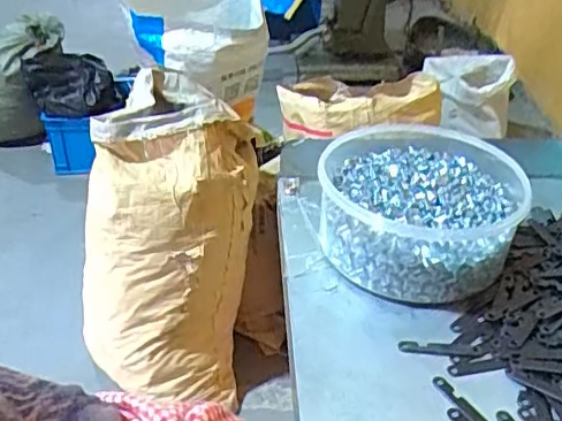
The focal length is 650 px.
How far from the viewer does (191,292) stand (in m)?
1.249

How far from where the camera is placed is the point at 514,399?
0.386m

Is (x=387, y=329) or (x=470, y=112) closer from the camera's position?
(x=387, y=329)

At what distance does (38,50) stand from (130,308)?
1188 mm

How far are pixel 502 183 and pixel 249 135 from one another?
0.906 metres

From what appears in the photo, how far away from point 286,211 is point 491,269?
174 millimetres

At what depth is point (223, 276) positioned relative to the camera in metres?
1.273

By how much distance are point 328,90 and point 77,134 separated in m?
0.906

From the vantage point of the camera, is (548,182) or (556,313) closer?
(556,313)

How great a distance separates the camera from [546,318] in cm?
44.0

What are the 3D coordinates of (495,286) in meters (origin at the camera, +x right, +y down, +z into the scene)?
(0.154, 0.055, 0.467)

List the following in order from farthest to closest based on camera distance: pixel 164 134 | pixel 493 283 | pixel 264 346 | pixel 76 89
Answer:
pixel 76 89, pixel 264 346, pixel 164 134, pixel 493 283

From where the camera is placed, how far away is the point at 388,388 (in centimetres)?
39.3

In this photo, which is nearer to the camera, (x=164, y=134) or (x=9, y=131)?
(x=164, y=134)

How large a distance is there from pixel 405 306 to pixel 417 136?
0.544ft

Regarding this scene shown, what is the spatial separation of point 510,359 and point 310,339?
0.127m

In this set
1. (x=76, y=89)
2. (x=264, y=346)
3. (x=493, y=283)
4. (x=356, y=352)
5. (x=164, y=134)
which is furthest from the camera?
(x=76, y=89)

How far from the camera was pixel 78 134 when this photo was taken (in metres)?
2.039

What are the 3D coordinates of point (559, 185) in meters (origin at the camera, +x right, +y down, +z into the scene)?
(0.243, -0.022, 0.570)

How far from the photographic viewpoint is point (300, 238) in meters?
0.514

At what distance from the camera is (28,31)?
2.037m

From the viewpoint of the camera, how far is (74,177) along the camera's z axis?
2084 millimetres

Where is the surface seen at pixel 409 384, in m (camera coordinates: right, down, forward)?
(0.078, 0.106, 0.395)
